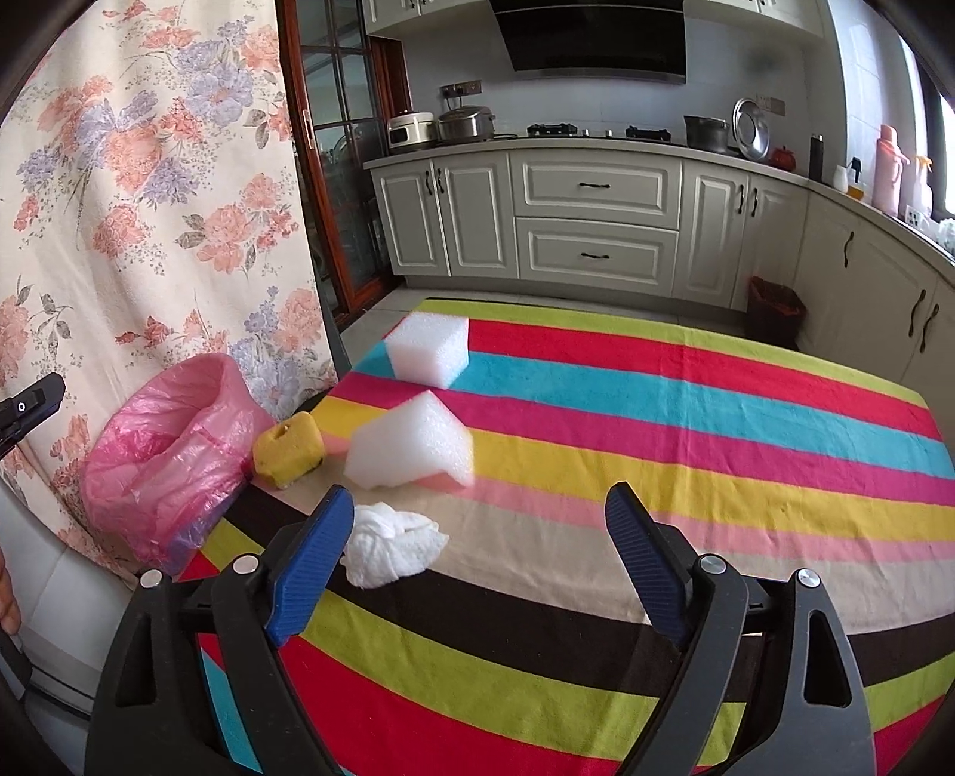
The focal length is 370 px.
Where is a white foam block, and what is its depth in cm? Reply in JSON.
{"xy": [419, 440], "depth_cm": 24.4}
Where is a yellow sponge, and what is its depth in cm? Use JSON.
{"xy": [290, 448], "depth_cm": 28.5}
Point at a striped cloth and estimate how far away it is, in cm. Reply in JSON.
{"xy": [518, 656], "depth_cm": 17.3}
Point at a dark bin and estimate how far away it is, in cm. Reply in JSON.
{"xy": [774, 311], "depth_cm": 104.6}
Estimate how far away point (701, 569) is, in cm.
6.7
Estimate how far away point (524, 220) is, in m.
1.539
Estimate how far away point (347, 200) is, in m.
1.816
